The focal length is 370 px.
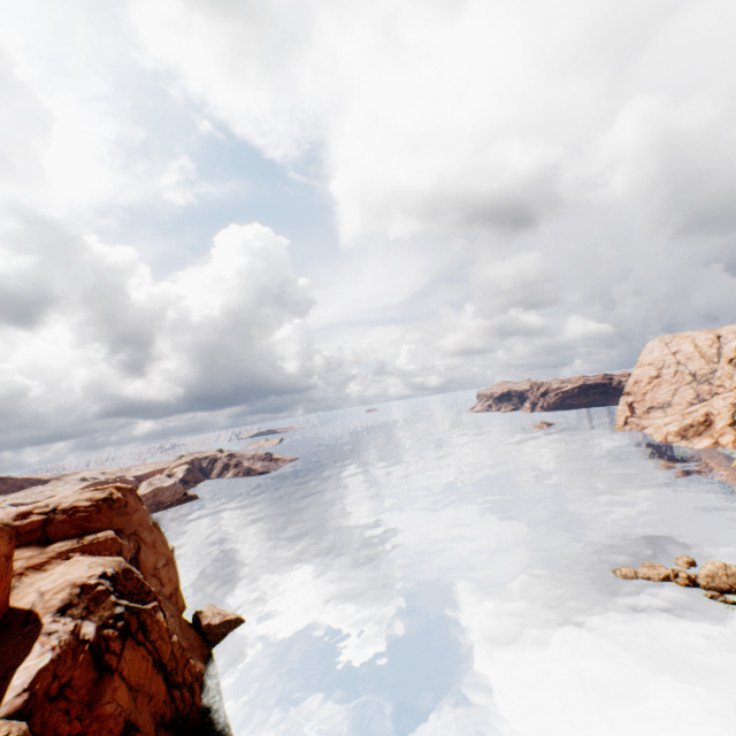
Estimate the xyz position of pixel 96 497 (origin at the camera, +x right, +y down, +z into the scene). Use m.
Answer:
(-34.44, 16.38, 46.59)

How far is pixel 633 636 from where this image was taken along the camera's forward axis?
34.4m

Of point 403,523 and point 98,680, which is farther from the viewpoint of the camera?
point 403,523

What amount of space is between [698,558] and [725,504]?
783 inches

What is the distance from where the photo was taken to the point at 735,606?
118ft

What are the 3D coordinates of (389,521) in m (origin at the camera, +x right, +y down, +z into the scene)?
(4.22, 30.43, 72.94)

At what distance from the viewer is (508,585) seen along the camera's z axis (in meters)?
45.3

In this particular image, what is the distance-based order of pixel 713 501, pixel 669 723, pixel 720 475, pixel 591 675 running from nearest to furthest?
pixel 669 723
pixel 591 675
pixel 713 501
pixel 720 475

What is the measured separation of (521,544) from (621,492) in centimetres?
2749

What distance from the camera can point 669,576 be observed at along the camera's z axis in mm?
41438

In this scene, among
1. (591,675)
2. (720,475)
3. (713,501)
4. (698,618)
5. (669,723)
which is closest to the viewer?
(669,723)

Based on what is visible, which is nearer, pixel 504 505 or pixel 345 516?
pixel 504 505

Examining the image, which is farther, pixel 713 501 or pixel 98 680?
pixel 713 501

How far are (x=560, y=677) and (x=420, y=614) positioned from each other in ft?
51.0

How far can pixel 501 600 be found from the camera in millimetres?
42719

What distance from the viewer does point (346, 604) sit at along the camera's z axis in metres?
47.2

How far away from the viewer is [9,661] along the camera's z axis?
73.8 feet

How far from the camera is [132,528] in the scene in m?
48.3

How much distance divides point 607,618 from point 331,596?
1266 inches

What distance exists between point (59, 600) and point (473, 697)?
3336 centimetres

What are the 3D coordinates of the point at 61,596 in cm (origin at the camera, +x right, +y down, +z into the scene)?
(-2279, 1697, 2736)

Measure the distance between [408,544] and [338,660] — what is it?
25.7 meters
